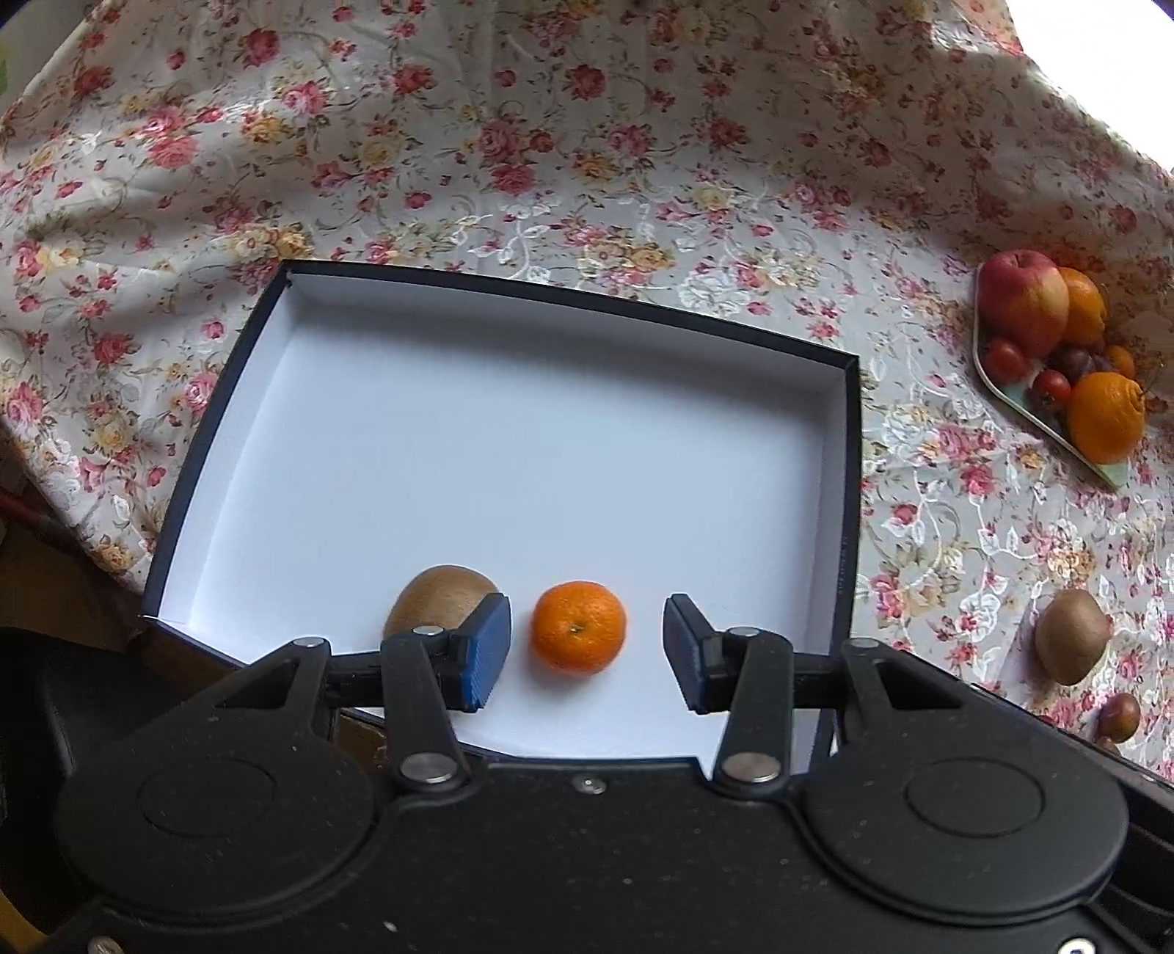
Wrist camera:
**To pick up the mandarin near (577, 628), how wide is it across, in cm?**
4.0 centimeters

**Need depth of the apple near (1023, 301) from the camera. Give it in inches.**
10.4 inches

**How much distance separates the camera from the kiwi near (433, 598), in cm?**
20.5 centimeters

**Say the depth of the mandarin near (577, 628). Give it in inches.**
8.4 inches

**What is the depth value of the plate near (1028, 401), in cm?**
30.1 centimeters

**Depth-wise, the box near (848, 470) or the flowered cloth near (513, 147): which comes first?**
the box

